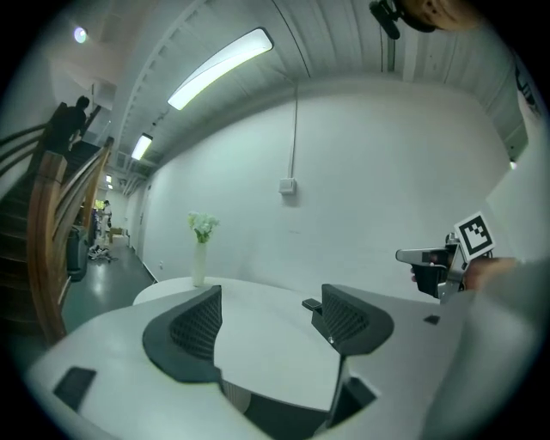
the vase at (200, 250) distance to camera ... 55.3 cm.
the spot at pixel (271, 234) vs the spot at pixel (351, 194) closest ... The spot at pixel (351, 194).
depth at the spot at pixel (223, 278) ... 71.5 cm.
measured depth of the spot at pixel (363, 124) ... 61.3 cm.
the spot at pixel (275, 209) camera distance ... 79.9 cm.
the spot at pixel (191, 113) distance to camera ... 145.2 cm.
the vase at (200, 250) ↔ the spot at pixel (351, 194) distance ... 79.7 cm.
